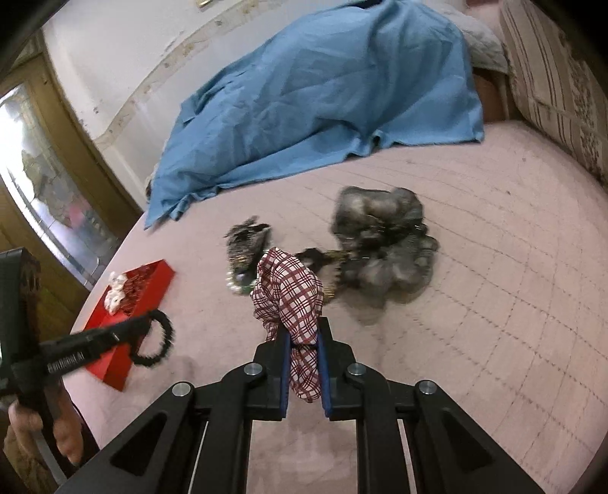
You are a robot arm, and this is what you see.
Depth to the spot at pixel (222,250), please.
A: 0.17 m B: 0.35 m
B: 0.35 m
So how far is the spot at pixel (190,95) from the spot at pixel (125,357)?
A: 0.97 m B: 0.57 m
A: 0.97 m
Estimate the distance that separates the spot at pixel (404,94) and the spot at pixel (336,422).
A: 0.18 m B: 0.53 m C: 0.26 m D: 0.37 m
B: 0.53 m
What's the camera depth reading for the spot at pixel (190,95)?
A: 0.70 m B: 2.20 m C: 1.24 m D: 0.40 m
A: 0.70 m
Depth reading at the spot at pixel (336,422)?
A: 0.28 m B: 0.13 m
B: 0.13 m
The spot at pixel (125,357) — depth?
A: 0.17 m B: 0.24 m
B: 0.24 m
